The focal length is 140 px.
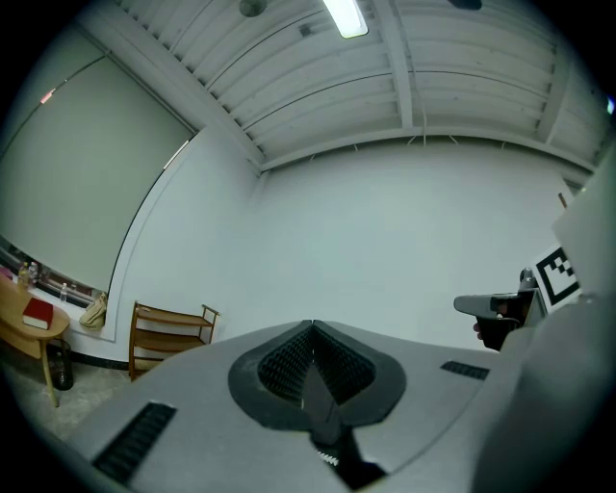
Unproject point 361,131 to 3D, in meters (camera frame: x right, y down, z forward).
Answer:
(0.582, -1.306, 1.326)

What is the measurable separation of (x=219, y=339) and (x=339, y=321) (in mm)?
1272

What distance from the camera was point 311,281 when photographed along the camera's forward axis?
1057mm

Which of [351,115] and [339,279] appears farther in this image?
[351,115]

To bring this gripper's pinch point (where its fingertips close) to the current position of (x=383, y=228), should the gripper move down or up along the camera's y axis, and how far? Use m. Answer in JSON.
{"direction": "up", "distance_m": 0.189}

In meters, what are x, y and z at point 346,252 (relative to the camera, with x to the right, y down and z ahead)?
(0.270, 0.038, 1.030)

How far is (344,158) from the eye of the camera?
1.48 metres

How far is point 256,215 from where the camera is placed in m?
1.73

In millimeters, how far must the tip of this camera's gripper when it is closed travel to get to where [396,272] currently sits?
897

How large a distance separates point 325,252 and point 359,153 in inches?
47.62

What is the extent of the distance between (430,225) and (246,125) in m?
2.30

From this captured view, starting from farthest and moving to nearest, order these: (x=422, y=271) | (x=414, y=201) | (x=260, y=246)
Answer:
(x=260, y=246), (x=414, y=201), (x=422, y=271)

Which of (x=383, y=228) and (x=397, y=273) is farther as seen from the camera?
(x=383, y=228)

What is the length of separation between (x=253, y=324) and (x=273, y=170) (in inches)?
80.59

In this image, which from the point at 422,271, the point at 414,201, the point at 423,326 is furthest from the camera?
the point at 414,201

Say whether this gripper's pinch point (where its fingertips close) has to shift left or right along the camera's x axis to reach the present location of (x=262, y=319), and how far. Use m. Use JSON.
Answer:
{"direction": "left", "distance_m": 0.400}

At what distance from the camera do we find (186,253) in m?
1.17

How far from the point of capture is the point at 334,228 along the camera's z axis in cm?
115.9

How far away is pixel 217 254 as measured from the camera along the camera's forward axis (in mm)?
1474

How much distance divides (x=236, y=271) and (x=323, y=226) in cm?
105.7

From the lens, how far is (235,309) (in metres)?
1.28

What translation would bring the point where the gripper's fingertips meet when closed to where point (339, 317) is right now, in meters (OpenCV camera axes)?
(0.182, 0.393, 0.756)

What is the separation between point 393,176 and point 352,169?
0.41 metres

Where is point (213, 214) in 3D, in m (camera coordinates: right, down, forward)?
(-1.070, -0.370, 1.423)

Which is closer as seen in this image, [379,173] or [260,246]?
[379,173]

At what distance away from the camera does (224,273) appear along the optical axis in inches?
61.13

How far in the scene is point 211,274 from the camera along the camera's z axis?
1402 millimetres
